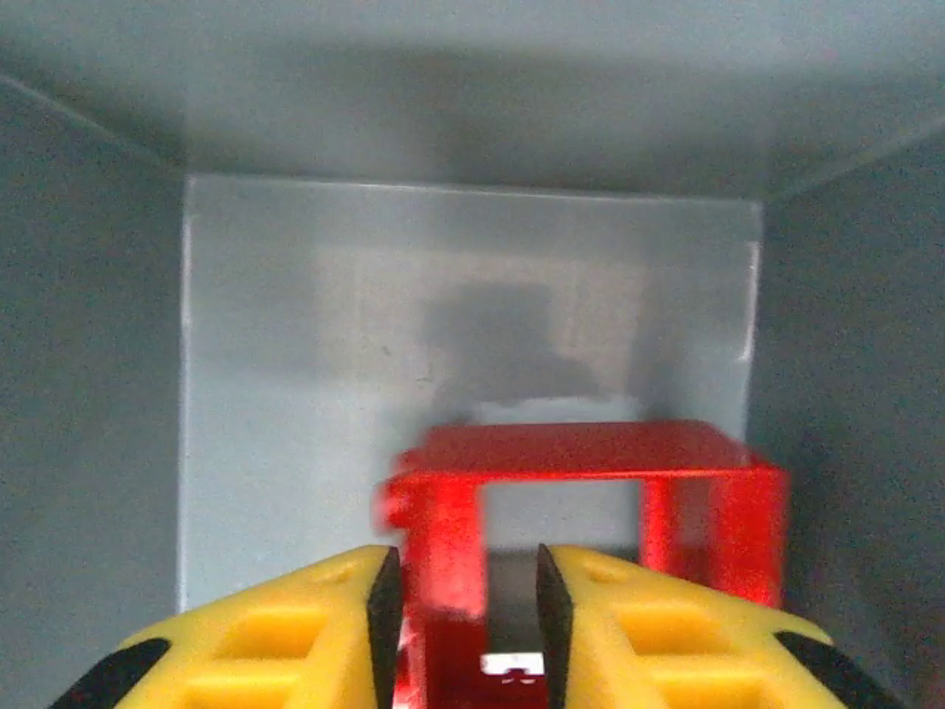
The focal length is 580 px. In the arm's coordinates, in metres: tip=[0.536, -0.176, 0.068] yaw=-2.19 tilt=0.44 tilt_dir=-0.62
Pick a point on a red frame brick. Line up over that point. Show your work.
Red frame brick: pixel (591, 446)
Spot straight below the gripper: (468, 560)
Error right in the picture: about 0.021 m
Error up in the picture: about 0.020 m
Picture right, in the arm's axes = (cos(yaw), sin(yaw)) = (cos(-2.19), sin(-2.19)) = (-0.580, -0.814)
Picture up, in the arm's axes = (-sin(yaw), cos(yaw)) = (0.814, -0.580)
Move = error right * picture right + error up * picture up = 0.021 * (-0.580, -0.814) + 0.020 * (0.814, -0.580) = (0.004, -0.029) m
Target = tip + move = (0.536, -0.176) + (0.004, -0.029) = (0.540, -0.205) m
Length of the move = sqrt(0.004^2 + (-0.029)^2) = 0.029 m
Lined up already (within 0.02 m)? 0.029 >= 0.02, so no
